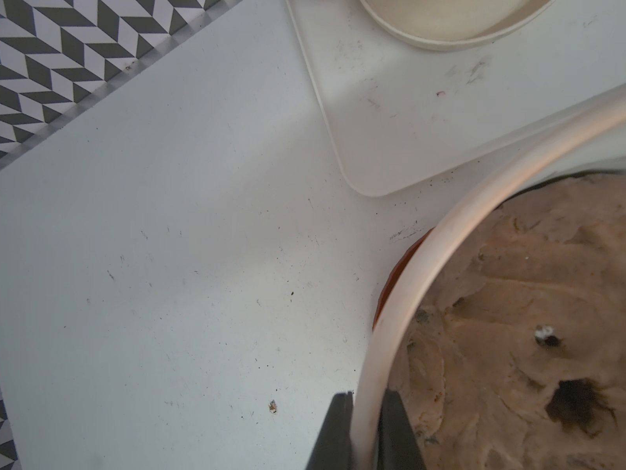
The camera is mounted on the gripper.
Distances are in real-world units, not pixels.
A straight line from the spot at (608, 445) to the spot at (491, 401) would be 46 millimetres long.
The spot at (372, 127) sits 230 millimetres from the camera.
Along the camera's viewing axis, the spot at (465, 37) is 210 millimetres out.
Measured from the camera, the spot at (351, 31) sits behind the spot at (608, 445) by 159 millimetres.
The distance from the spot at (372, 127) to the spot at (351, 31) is 89 millimetres.
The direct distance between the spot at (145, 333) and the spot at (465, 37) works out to 405 millimetres.
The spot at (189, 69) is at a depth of 312 millimetres.
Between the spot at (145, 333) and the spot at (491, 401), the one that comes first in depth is the spot at (491, 401).
